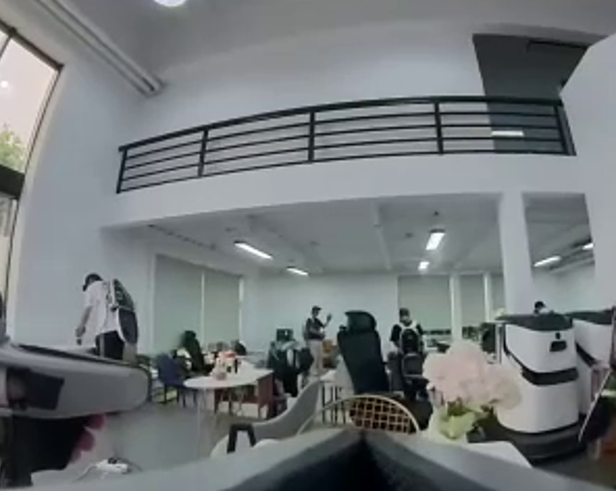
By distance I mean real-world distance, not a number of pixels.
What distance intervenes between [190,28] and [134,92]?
1.45 metres

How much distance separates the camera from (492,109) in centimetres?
337.7

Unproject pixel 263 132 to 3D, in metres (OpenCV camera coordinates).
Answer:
(-0.610, -1.493, 4.110)

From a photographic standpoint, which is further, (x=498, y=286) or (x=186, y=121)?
(x=498, y=286)

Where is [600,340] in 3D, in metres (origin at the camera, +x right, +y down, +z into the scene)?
(2.175, 0.688, 1.675)

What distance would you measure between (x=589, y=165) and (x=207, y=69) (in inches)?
213.48

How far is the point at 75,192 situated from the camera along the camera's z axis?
161.61 inches

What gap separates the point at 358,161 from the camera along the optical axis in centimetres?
348.1

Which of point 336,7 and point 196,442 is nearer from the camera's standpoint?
point 196,442

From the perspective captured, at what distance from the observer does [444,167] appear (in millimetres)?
3166

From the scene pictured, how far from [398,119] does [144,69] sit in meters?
4.24

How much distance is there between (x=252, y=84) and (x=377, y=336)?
12.850 ft

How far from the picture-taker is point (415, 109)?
142.17 inches

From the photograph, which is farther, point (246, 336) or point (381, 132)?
point (246, 336)

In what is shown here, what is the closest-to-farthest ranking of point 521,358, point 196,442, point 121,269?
point 521,358, point 196,442, point 121,269

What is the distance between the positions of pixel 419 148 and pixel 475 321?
4289mm

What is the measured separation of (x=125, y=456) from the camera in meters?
2.31

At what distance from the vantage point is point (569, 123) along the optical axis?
9.195ft

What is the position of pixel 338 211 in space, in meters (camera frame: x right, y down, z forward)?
(0.365, -0.427, 3.867)

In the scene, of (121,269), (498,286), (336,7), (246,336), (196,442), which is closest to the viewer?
(196,442)

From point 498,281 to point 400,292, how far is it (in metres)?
2.14

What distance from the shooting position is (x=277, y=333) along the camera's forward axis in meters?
6.81

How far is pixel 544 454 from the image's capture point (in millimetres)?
1466
